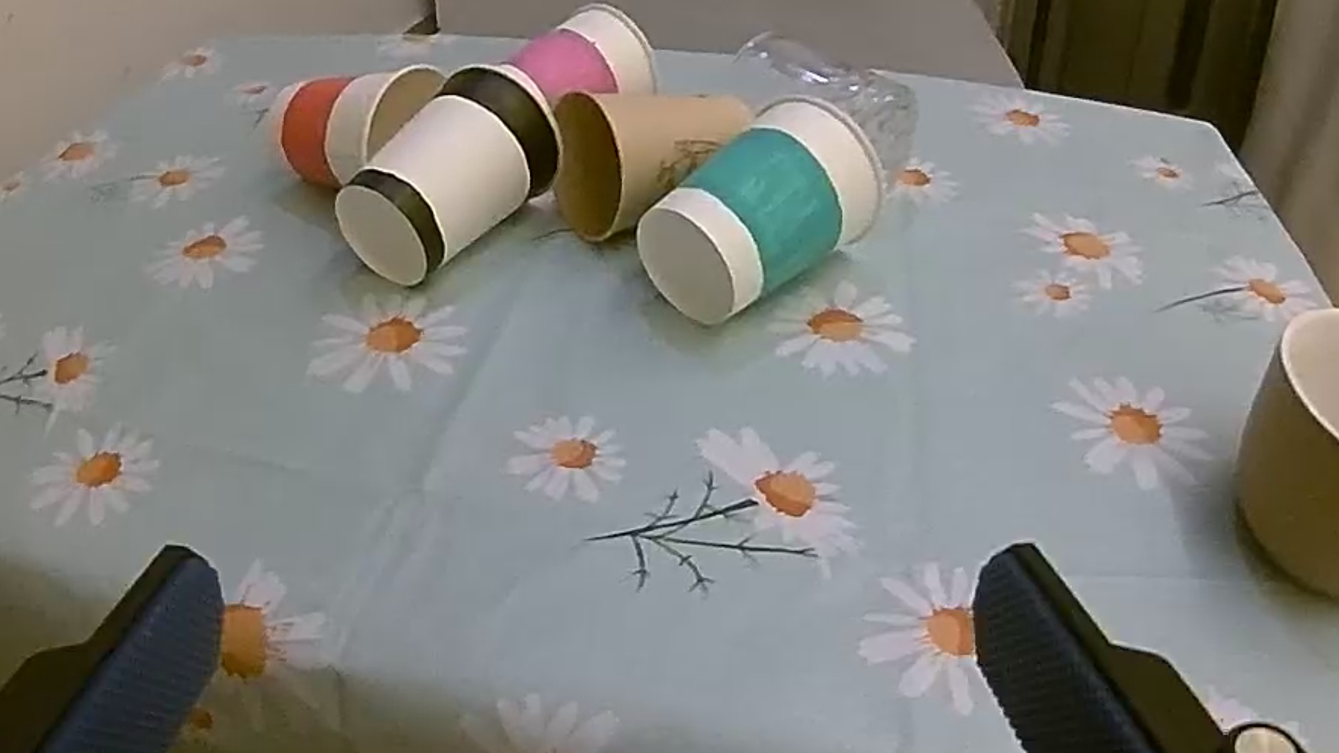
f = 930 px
1. Checking: how far is the teal-banded paper cup from my camera right now? Tell me briefly.
Around 0.361 meters.
2. How wide is the teal-banded paper cup, so I know how far to open the claw? Tell me briefly.
I'd estimate 0.060 meters.
3. The teal-banded paper cup — real length? Tell me briefly.
It comes to about 0.110 meters.
